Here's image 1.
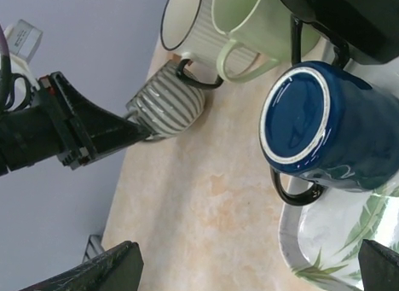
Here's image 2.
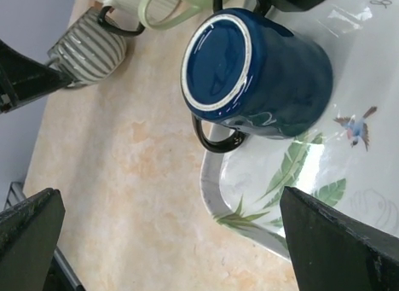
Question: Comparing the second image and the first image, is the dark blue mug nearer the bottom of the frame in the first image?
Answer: yes

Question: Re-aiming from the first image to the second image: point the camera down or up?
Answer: down

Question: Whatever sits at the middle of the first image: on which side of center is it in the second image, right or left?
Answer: left

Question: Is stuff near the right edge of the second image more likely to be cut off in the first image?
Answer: yes

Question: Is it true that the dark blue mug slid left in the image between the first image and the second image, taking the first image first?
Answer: yes

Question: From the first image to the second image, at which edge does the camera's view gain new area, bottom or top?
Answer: bottom

